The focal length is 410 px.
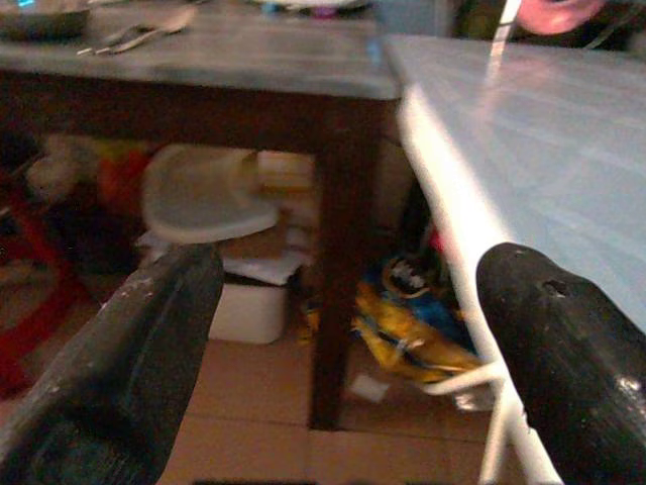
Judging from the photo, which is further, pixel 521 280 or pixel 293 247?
pixel 293 247

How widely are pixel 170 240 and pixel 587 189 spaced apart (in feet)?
2.48

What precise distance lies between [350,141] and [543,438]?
0.39 metres

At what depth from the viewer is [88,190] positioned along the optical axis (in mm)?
962

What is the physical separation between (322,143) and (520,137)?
0.21 metres

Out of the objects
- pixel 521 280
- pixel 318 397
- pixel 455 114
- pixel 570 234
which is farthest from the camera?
pixel 318 397

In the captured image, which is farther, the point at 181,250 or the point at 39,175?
the point at 39,175

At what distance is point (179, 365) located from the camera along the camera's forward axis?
0.07 metres

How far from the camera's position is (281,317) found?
921mm

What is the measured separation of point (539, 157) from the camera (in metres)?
0.27

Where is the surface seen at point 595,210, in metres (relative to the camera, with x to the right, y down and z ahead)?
(0.144, -0.017, 0.220)

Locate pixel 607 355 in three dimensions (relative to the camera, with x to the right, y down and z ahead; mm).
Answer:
(42, 17, 62)

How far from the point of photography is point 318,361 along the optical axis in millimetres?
692

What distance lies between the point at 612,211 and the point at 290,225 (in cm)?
71.7

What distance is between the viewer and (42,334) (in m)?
0.82

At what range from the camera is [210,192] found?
34.68 inches

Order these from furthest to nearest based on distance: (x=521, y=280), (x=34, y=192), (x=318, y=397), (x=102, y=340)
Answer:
(x=34, y=192), (x=318, y=397), (x=521, y=280), (x=102, y=340)

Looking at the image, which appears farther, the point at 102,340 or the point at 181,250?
the point at 181,250

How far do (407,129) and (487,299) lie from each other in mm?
297

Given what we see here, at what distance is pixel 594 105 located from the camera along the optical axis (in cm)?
37.7

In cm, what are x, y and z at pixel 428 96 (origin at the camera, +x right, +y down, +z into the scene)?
(8.8, -12.8, 35.8)

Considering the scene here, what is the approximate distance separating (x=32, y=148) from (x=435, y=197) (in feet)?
3.49

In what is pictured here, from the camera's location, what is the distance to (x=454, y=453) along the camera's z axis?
2.612 feet
